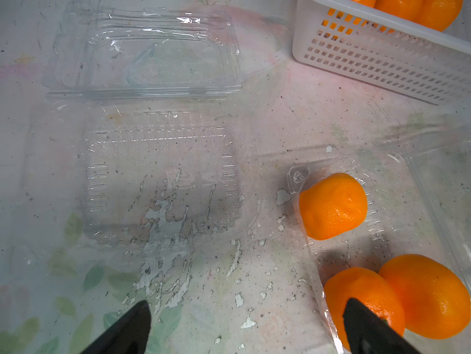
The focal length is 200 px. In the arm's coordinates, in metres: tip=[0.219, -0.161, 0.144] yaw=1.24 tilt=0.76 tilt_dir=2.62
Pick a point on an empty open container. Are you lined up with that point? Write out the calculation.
Empty open container: at (160, 171)
Where the gripper would land if it went straight down: (225, 271)
Gap right in the picture ≈ -0.082 m
Gap up in the picture ≈ 0.108 m
Picture right, in the arm's axes = (cos(yaw), sin(yaw)) = (cos(1.24), sin(1.24)) = (0.325, 0.946)
Picture up, in the arm's axes = (-sin(yaw), cos(yaw)) = (-0.946, 0.325)
Move = gap right * picture right + gap up * picture up = -0.082 * (0.325, 0.946) + 0.108 * (-0.946, 0.325) = (-0.129, -0.042) m
Target = tip + move = (0.219, -0.161) + (-0.129, -0.042) = (0.090, -0.203) m
Distance to move = sqrt((-0.129)^2 + (-0.042)^2) = 0.136 m
Lined up (within 0.02 m)? 0.136 >= 0.02, so no
